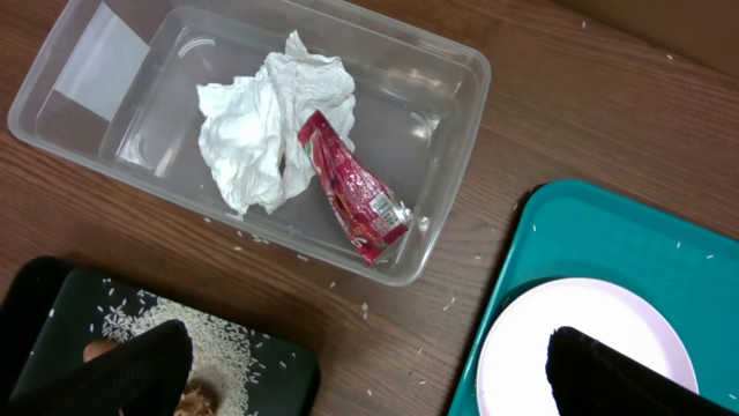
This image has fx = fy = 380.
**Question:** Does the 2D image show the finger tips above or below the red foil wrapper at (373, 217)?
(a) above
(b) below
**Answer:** (b) below

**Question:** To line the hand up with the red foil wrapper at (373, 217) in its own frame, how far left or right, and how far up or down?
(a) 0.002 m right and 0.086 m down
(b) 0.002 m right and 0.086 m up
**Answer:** (a) 0.002 m right and 0.086 m down

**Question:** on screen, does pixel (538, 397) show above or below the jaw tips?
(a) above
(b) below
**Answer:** (b) below

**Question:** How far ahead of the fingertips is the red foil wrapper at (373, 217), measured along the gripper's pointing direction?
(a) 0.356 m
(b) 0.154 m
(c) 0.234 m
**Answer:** (c) 0.234 m

